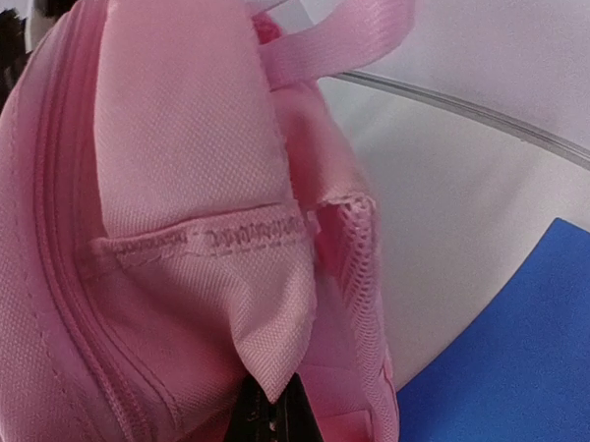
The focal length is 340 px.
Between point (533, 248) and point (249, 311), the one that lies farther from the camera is point (533, 248).
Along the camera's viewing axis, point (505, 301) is 31cm out.
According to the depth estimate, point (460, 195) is 41cm from the camera.
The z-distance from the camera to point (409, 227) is 42cm.
